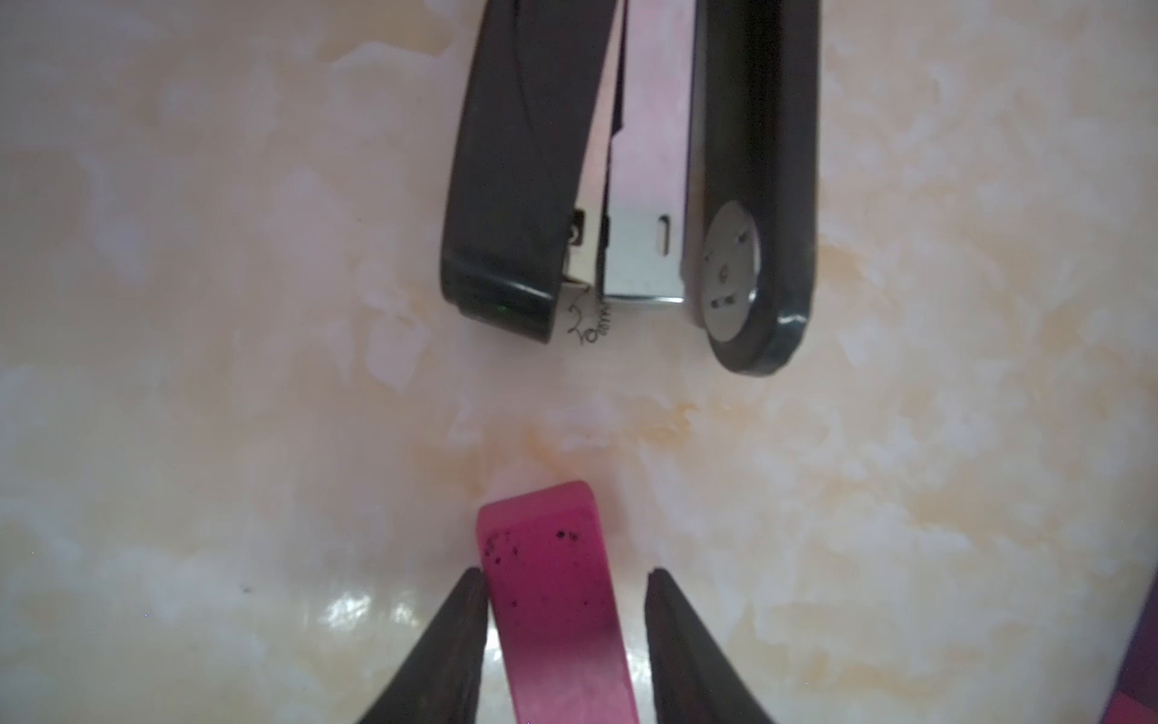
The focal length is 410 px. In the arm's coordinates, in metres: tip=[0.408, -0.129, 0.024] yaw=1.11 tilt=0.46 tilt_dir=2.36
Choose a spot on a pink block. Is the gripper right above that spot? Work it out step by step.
Pink block: pixel (545, 627)
Spot straight below the gripper: (566, 588)
Gap right in the image ≈ -0.005 m
Gap up in the image ≈ -0.008 m
Image right, in the arm's axes = (cos(yaw), sin(yaw)) = (cos(1.11), sin(1.11)) = (0.445, 0.896)
Image up, in the arm's axes = (-sin(yaw), cos(yaw)) = (-0.896, 0.445)
Move = gap right × image right + gap up × image up = -0.005 × (0.445, 0.896) + (-0.008) × (-0.896, 0.445) = (0.005, -0.008) m
Goal = tip + move = (0.408, -0.129) + (0.005, -0.008) = (0.413, -0.137) m
Distance to move = √(0.005² + (-0.008)²) = 0.009 m
Lined up (within 0.02 m)? 0.009 < 0.02, so yes
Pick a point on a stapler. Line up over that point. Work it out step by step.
Stapler: pixel (519, 188)
Spot straight below the gripper: (566, 588)
Gap right in the image ≈ -0.010 m
Gap up in the image ≈ 0.082 m
Image right, in the arm's axes = (cos(yaw), sin(yaw)) = (cos(1.11), sin(1.11)) = (0.445, 0.896)
Image up, in the arm's axes = (-sin(yaw), cos(yaw)) = (-0.896, 0.445)
Move = gap right × image right + gap up × image up = -0.010 × (0.445, 0.896) + 0.082 × (-0.896, 0.445) = (-0.078, 0.028) m
Goal = tip + move = (0.408, -0.129) + (-0.078, 0.028) = (0.330, -0.101) m
Distance to move = √((-0.078)² + 0.028²) = 0.083 m
Lined up before moving (within 0.02 m)? 0.083 ≥ 0.02, so no
